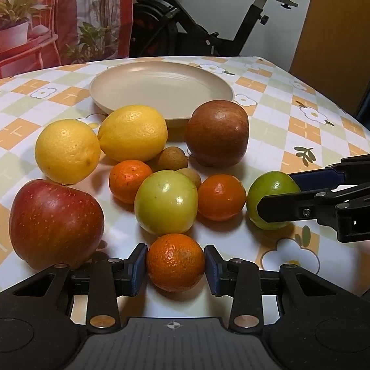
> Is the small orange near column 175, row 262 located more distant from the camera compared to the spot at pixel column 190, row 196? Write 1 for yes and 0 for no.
0
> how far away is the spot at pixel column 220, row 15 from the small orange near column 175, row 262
Estimated: 154.8 cm.
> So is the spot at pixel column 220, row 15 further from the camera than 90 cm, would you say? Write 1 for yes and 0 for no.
1
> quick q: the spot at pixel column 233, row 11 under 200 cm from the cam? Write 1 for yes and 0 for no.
1
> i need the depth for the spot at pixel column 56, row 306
6.3 cm, roughly.
